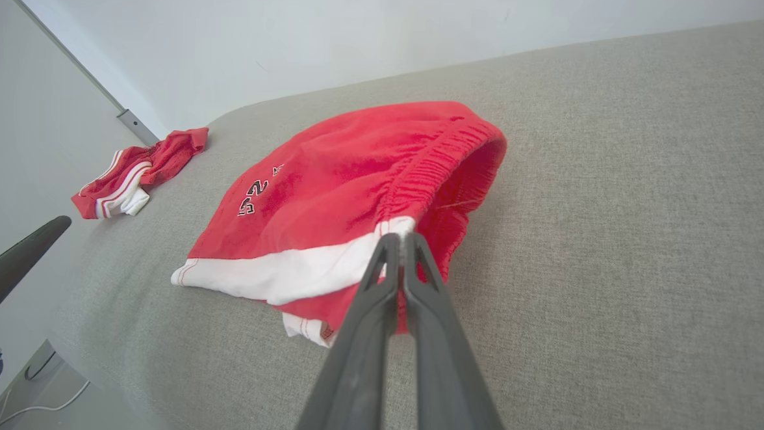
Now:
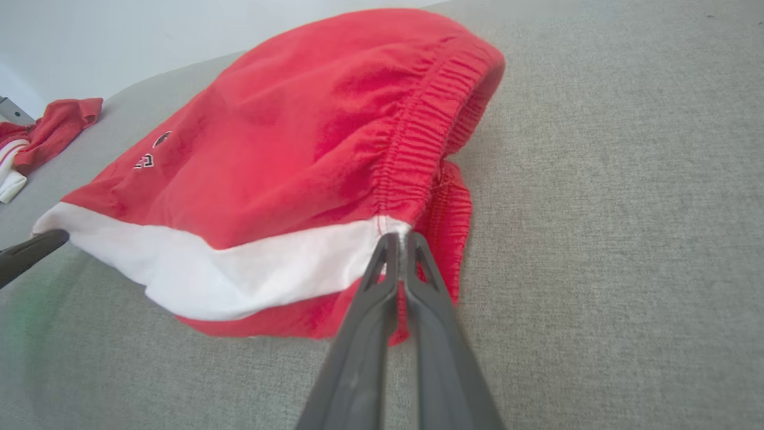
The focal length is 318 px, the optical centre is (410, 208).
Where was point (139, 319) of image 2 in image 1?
[235, 337]
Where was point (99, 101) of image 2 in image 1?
[205, 131]
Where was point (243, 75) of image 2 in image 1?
[329, 167]
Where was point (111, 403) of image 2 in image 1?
[212, 401]
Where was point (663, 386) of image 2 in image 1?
out of view
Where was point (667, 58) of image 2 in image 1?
[706, 162]
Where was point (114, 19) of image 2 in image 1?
[218, 52]
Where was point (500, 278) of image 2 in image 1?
[516, 360]
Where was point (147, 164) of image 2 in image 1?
[249, 211]
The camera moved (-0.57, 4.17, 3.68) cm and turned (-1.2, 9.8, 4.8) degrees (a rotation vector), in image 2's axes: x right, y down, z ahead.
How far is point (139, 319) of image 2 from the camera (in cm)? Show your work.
Match in image 1: (235, 337)
Lens distortion: too large to triangulate
Depth by eye ≈ 18.0 cm
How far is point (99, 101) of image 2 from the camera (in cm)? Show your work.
Match in image 1: (205, 131)
Lens distortion: too large to triangulate
Depth by eye ≈ 41.2 cm
